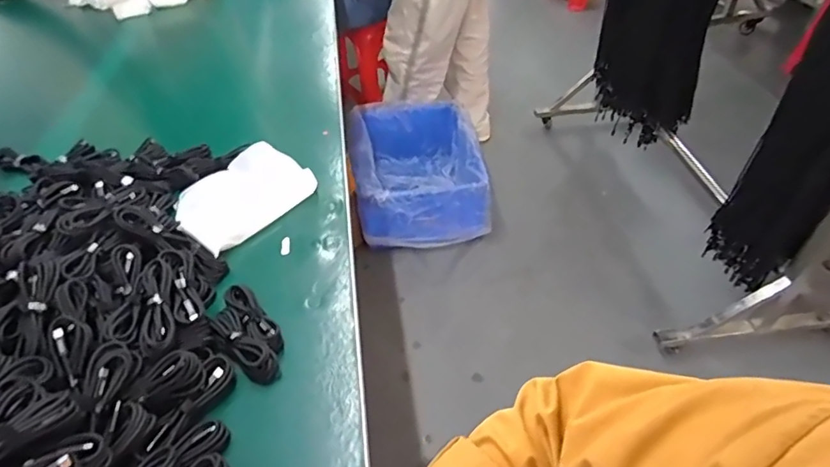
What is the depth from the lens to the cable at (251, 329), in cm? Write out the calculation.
Edge pixels: (224, 298), (280, 372)
Physical span across the view ≈ 10.3 cm
Span in the image = √((280 - 224)² + (372 - 298)²) = 93 px
Focal length ≈ 500 px
Depth = focal length × physical span / span in the image = 500 × 10.3 / 93 = 55.4 cm
